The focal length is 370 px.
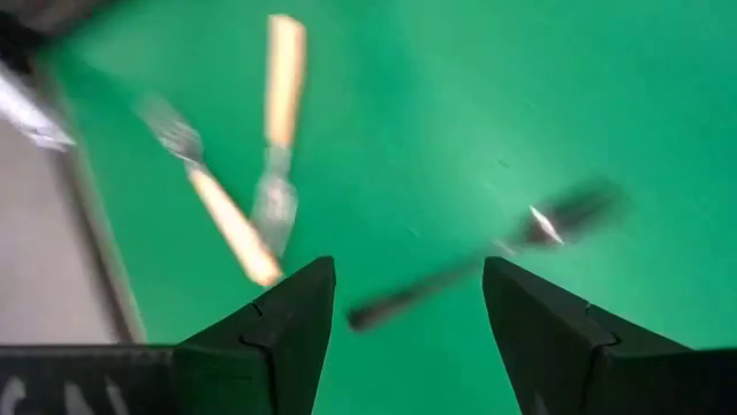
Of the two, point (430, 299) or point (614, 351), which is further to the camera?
point (430, 299)

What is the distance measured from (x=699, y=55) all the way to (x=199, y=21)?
17.10 inches

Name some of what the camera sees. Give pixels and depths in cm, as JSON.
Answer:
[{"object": "dark fork", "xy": [433, 284], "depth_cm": 27.7}, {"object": "green bench", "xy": [484, 104], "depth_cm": 29.6}]

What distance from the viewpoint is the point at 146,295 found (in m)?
0.329

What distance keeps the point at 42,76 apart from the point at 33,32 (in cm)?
4.4

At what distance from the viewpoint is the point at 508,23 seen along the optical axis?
1.000ft

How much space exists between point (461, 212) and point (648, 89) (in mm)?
164

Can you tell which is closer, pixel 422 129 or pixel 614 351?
pixel 614 351

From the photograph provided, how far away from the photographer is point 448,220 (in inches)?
11.16

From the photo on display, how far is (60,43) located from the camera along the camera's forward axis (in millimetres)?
407

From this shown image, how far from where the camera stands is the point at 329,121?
322 mm

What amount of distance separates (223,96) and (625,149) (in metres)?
0.340

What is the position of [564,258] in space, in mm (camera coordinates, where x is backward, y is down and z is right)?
(-261, 34, 136)

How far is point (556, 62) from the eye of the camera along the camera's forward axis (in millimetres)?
290

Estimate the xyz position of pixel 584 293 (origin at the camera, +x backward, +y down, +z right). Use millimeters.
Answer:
(-255, 57, 146)

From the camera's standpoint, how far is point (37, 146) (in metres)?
0.394

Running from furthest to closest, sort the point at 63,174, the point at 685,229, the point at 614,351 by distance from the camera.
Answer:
the point at 63,174 → the point at 685,229 → the point at 614,351

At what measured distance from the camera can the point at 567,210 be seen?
26.7cm
